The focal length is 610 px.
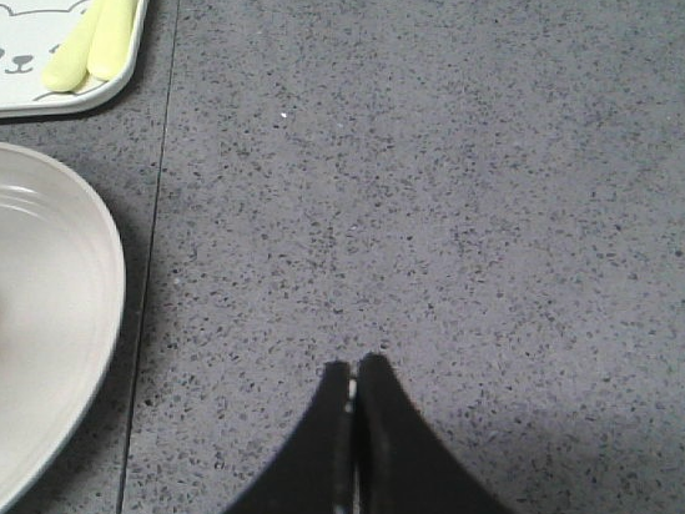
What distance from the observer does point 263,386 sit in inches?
9.92

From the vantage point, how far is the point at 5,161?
29.6 centimetres

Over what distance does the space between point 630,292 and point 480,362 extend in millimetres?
74

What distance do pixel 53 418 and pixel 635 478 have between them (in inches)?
8.58

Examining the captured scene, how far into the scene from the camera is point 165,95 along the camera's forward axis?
0.350m

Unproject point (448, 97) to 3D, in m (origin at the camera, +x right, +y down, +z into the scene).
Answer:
(0.059, -0.088, 0.337)

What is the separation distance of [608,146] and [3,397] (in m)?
0.301

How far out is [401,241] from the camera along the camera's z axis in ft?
0.941

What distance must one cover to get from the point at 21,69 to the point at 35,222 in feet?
0.386

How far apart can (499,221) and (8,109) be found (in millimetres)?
262

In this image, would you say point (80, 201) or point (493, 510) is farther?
point (80, 201)

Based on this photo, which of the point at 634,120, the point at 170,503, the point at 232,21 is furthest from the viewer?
the point at 232,21

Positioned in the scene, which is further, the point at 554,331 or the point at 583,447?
the point at 554,331

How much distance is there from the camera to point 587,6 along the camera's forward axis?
375mm

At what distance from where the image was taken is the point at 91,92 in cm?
32.9

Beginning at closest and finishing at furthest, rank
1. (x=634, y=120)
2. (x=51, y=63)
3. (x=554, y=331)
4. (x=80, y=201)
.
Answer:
(x=554, y=331) < (x=80, y=201) < (x=634, y=120) < (x=51, y=63)

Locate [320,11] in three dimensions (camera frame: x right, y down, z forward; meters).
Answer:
(-0.014, -0.155, 0.386)

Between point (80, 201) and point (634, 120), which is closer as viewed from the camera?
point (80, 201)

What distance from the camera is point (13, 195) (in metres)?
0.301

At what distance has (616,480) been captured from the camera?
0.224 metres

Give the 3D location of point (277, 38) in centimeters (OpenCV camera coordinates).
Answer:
(-4.0, -13.4, 37.3)

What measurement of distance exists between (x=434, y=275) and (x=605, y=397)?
0.084m

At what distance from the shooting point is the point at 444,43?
364 millimetres
